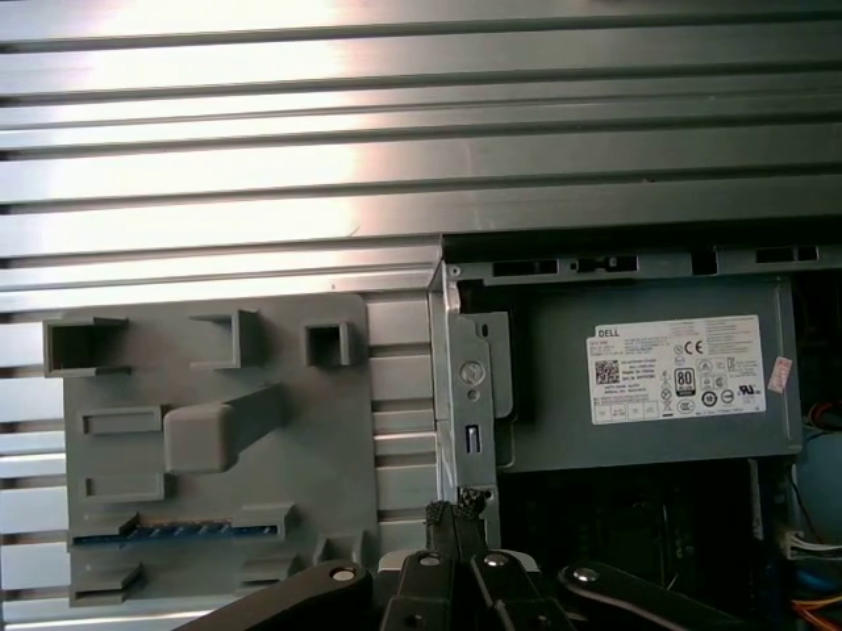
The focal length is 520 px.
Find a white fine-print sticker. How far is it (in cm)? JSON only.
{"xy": [676, 368], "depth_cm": 22.5}
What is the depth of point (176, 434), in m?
0.233
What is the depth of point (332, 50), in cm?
38.7
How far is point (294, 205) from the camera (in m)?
0.383
